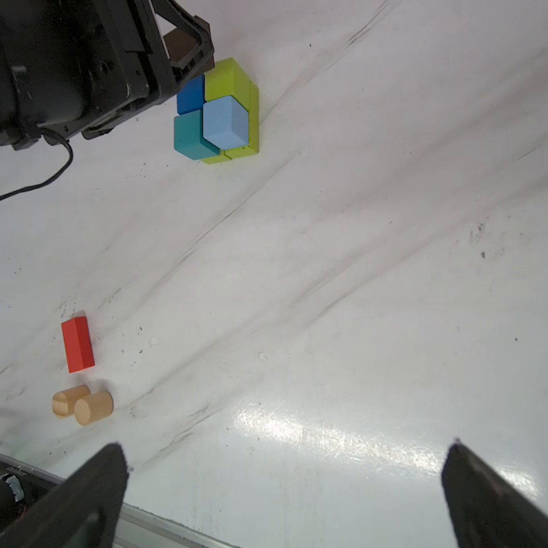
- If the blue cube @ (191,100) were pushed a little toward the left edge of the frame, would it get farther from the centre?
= yes
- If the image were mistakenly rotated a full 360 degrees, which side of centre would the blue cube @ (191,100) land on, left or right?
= left
